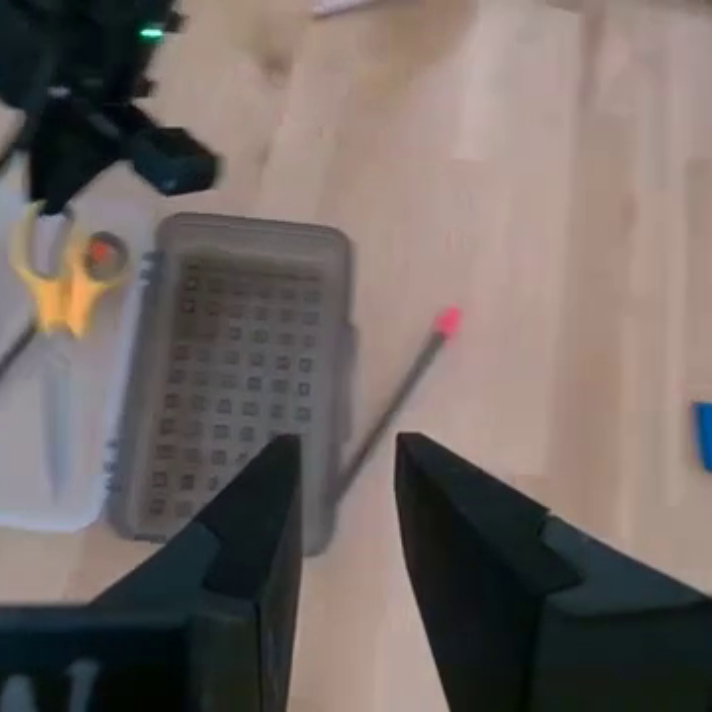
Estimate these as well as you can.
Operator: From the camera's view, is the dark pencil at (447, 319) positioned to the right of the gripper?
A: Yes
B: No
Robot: A
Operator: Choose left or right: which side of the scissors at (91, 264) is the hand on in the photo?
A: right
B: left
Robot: A
